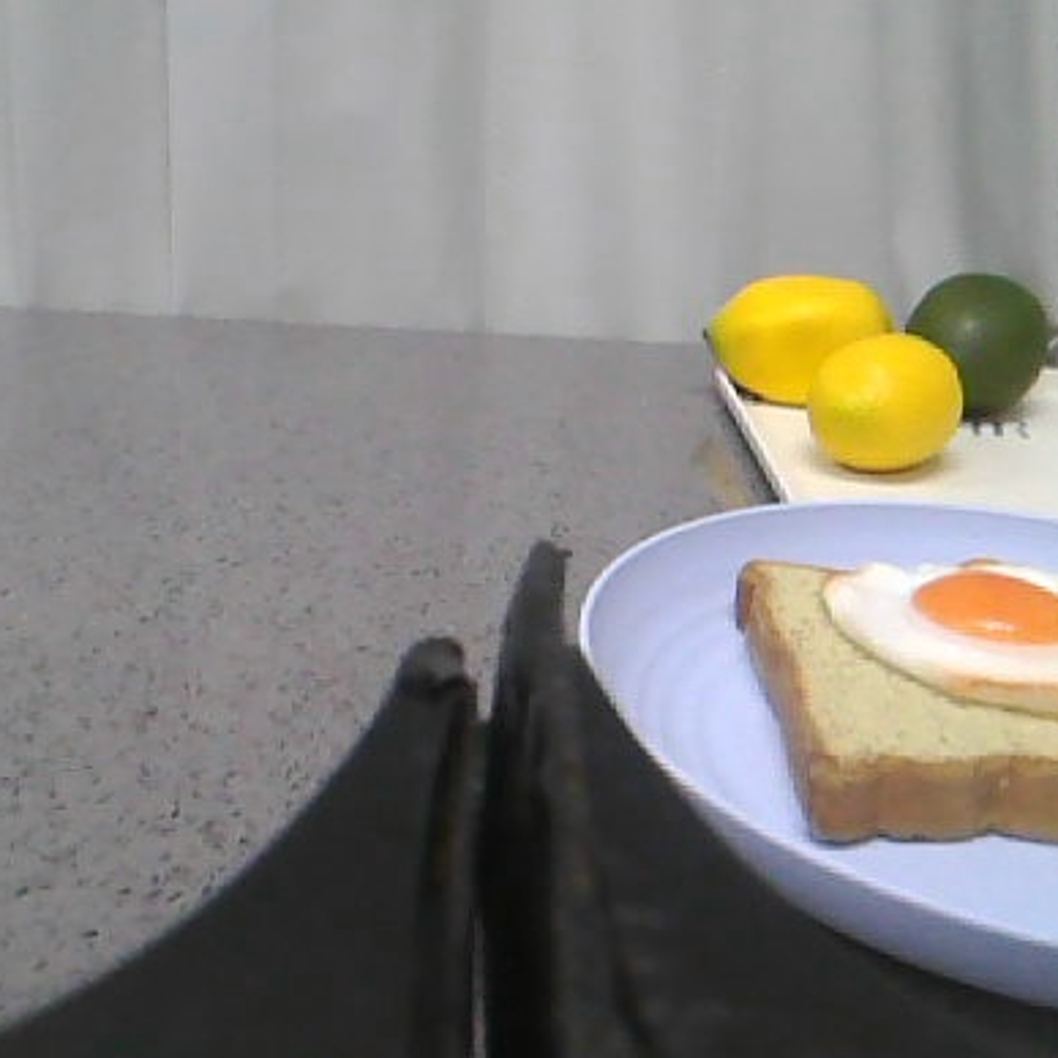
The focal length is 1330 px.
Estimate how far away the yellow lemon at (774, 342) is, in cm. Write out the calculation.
Physical span ≈ 7.1 cm
Opposite edges: (734, 377), (848, 280)
Span in the image = √((848 − 734)² + (377 − 280)²) = 150 px
Depth = focal length × physical span / span in the image = 1330 × 7.1 / 150 = 63.0 cm
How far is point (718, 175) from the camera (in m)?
0.772
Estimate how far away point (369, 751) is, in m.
0.099
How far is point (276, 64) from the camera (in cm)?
75.5
